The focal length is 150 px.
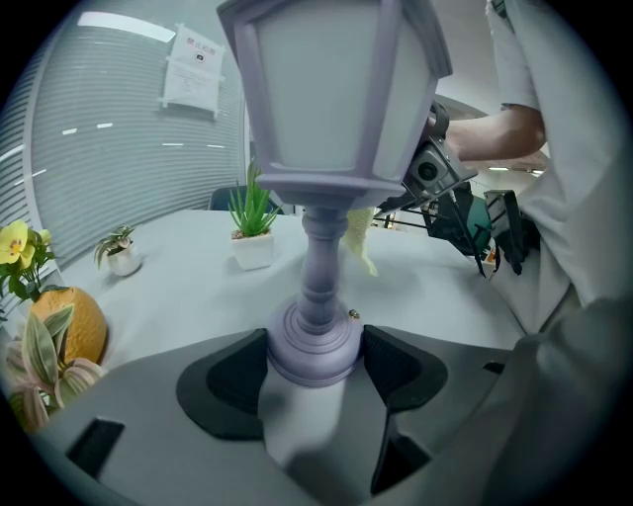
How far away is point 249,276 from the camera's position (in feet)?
0.577

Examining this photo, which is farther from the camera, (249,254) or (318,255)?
(249,254)

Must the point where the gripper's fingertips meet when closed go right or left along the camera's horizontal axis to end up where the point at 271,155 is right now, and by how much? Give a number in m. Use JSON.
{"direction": "left", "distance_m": 0.021}

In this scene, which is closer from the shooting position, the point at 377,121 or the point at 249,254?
the point at 377,121

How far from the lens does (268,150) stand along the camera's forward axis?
0.115ft

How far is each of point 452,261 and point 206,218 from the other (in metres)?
0.652

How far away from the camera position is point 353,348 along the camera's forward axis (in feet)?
0.308

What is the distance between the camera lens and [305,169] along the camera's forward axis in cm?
3.7

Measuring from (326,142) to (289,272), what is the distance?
170 millimetres

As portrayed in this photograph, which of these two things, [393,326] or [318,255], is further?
[393,326]

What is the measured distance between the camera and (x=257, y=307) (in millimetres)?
135

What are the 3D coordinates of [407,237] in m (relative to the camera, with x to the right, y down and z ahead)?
(0.219, -0.040, 0.325)

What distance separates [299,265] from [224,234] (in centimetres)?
20.3

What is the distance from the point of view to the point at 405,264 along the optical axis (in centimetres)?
22.0

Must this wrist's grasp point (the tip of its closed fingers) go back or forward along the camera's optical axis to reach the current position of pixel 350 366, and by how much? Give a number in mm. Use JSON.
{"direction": "back", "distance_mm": 26}

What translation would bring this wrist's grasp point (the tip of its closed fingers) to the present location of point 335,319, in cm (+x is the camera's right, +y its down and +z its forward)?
(0.4, -1.0, -1.7)

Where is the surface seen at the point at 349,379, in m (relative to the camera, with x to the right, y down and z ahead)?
(0.021, 0.082, 0.080)

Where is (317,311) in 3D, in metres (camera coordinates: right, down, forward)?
(0.000, 0.032, 0.078)

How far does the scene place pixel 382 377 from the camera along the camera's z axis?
2.49 inches

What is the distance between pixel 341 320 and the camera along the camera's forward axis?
0.095m

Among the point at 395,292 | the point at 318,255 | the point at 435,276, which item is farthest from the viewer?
the point at 435,276

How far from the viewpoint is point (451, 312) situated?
130 mm

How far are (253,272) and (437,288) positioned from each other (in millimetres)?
249

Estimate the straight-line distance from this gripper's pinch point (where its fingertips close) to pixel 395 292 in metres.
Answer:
0.101

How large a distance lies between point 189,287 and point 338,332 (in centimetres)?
18.0

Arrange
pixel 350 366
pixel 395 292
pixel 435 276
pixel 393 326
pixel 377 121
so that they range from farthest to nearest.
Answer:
pixel 435 276 → pixel 395 292 → pixel 393 326 → pixel 350 366 → pixel 377 121

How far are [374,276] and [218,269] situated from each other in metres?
0.212
